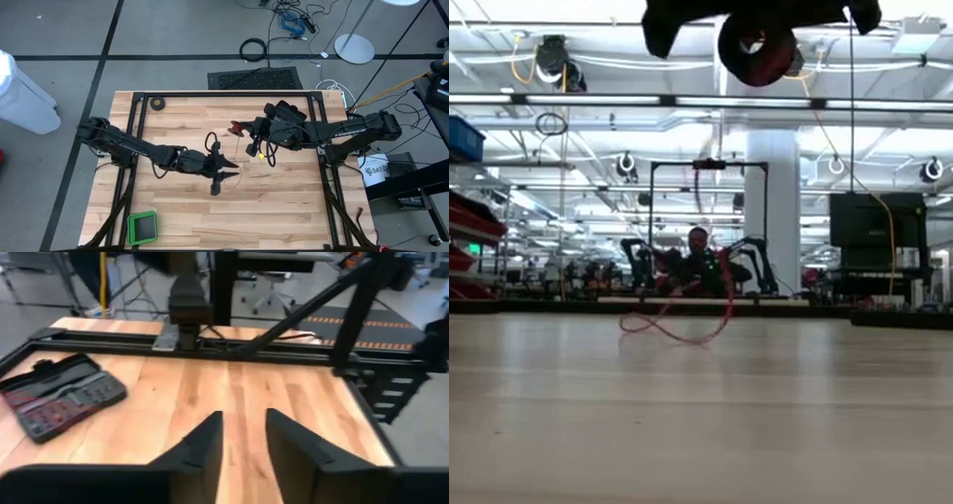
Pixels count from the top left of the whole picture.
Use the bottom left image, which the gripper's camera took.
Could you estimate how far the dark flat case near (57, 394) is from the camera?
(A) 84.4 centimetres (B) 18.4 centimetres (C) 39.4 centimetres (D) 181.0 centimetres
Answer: (C) 39.4 centimetres
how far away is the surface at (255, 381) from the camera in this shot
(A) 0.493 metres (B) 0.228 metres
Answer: (A) 0.493 metres
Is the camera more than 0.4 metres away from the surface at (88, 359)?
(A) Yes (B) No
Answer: (A) Yes
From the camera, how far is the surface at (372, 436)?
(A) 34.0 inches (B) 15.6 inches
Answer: (B) 15.6 inches
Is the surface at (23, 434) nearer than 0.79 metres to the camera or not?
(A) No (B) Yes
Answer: (B) Yes
